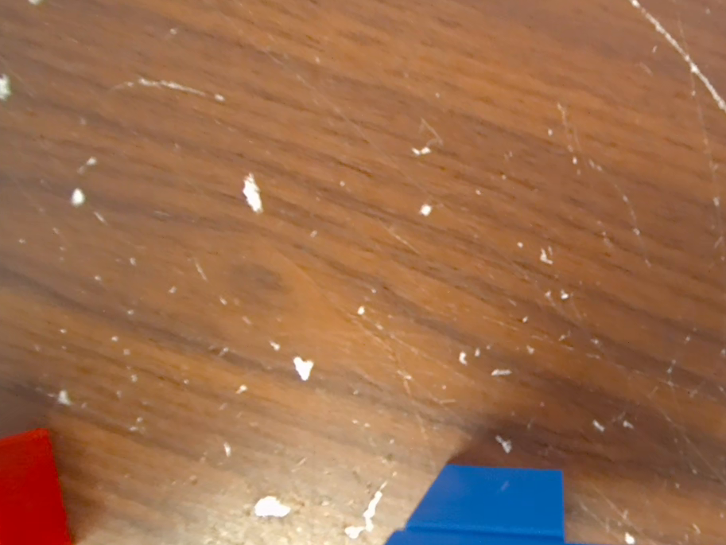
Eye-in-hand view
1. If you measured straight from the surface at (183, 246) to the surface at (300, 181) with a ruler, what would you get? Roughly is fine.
approx 4 cm
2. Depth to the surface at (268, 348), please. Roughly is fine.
The surface at (268, 348) sits about 16 cm away.
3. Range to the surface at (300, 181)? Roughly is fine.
15 cm or so.
